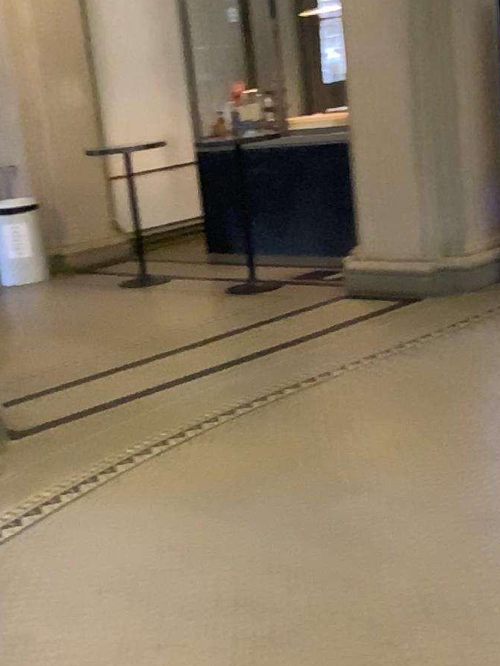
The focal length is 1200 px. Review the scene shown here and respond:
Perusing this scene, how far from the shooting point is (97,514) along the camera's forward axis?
4499 mm

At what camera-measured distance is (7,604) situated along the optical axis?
3798 mm

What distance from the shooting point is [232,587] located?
12.3 ft

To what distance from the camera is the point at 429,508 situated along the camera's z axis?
4.19 m
